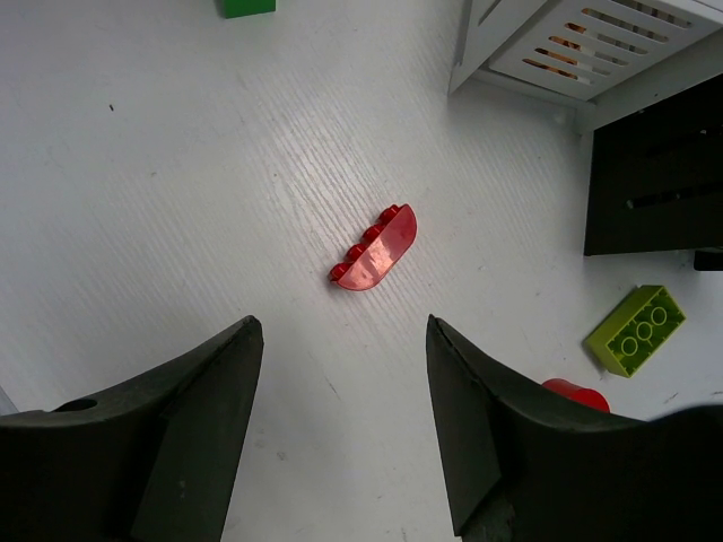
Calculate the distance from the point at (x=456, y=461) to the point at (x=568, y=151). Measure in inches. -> 11.3 inches.
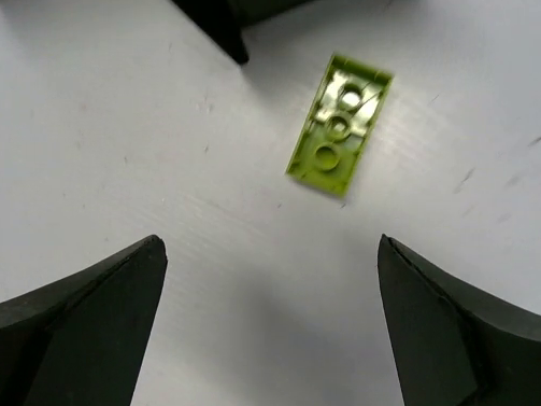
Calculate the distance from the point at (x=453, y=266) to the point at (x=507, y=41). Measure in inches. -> 4.7 inches.
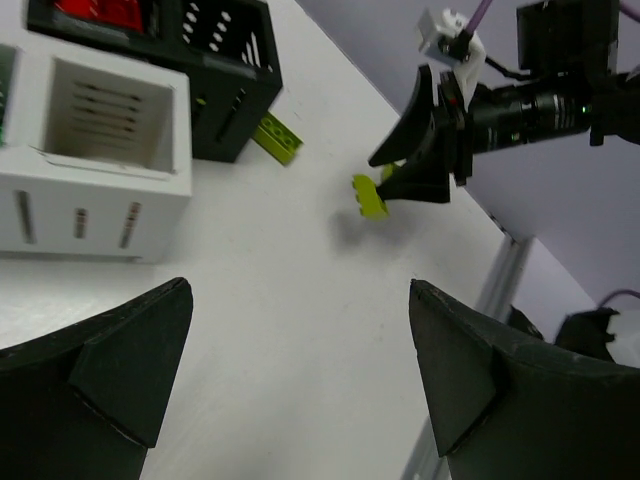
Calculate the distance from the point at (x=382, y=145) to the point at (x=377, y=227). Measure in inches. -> 4.8 inches.
